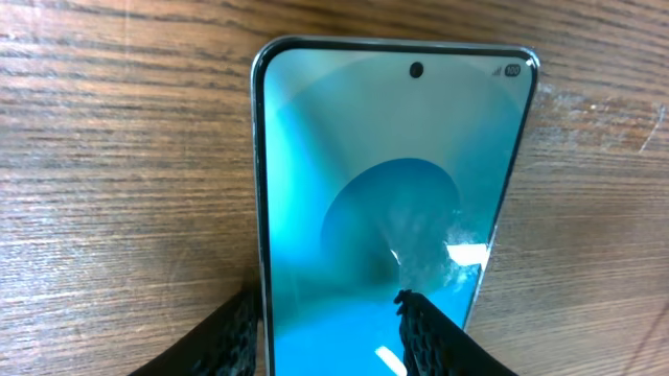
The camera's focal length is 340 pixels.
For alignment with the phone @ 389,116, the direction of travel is right.
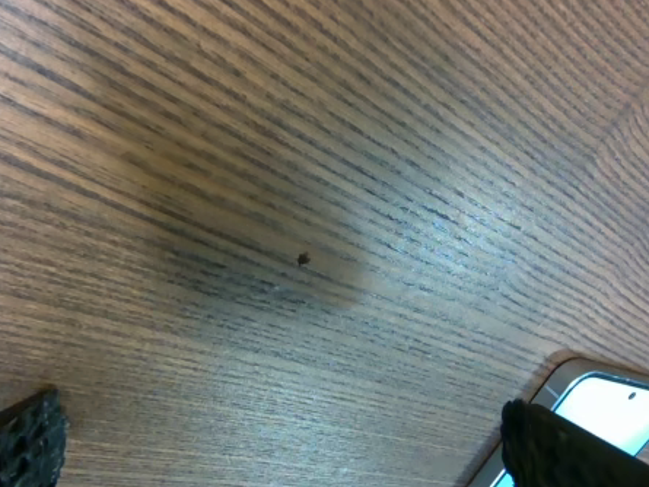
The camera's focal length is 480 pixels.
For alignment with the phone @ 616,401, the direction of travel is right.
